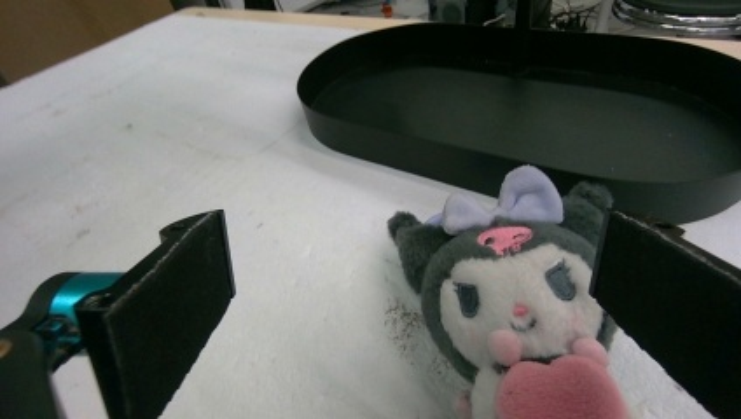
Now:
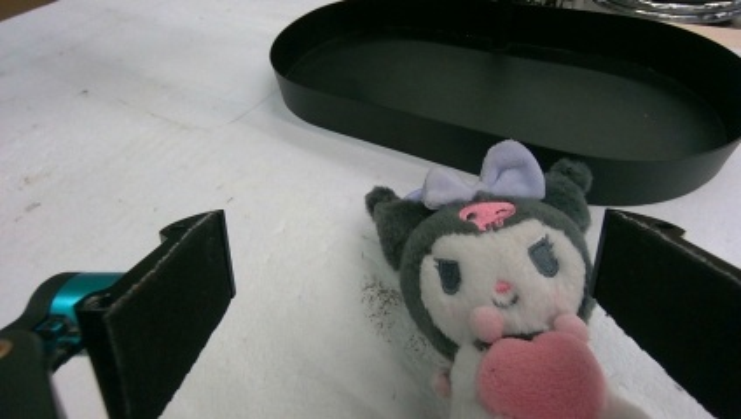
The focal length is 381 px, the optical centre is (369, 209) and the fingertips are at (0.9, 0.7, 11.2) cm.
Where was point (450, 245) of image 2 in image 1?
[468, 269]
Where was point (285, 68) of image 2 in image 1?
[311, 99]
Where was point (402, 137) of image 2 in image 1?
[424, 162]
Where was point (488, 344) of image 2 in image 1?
[507, 367]
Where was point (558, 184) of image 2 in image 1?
[577, 207]
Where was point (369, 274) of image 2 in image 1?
[392, 297]
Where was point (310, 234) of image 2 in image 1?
[335, 258]
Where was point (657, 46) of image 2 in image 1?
[680, 66]
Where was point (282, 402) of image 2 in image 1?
out of view
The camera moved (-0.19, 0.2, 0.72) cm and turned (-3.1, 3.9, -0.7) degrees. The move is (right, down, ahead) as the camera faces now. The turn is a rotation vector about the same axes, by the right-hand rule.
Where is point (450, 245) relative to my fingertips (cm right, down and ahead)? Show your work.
In image 1: (468, 269)
Lens distortion: small
With the camera's turn undone = (468, 269) rotated by (3.1, -3.9, 0.7) degrees = (440, 248)
Disparity in x = 440 - 450 = -10 px
Pixels from centre = 440 - 369 = 71 px
Depth = (focal length * move right - pixels from centre * move ahead) / disparity = (381 * (-0.19) - 71 * 0.72) / (-10) = (-72.39 - 51.12) / (-10) = -123.51 / (-10) = 12.4 cm
Right of the camera = (x - centre x) * depth / focal length = (450 - 369) * 12.4 / 381 = 2.6 cm
Down from the camera = (y - centre y) * depth / focal length = (245 - 209) * 12.4 / 381 = 1.2 cm
From the fingertips = (right, down, depth) - fingertips = (2.6, 1.2, 12.4) - (0.9, 0.7, 11.2) = (1.7, 0.5, 1.2) cm
Between the fingers? maybe
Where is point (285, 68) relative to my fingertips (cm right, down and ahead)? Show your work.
In image 1: (311, 99)
Lens distortion: small
With the camera's turn undone = (311, 99) rotated by (3.1, -3.9, 0.7) degrees = (284, 74)
Disparity in y = 74 - 68 = 6 px, too small to triangulate
Depth ≈ 29.6 cm
Right of the camera = (x - centre x) * depth / focal length = (285 - 369) * 29.6 / 381 = -6.5 cm
Down from the camera = (y - centre y) * depth / focal length = (68 - 209) * 29.6 / 381 = -11.0 cm
From the fingertips = (right, down, depth) - fingertips = (-6.5, -11.0, 29.6) - (0.9, 0.7, 11.2) = (-7.4, -11.7, 18.4) cm
Between the fingers? no
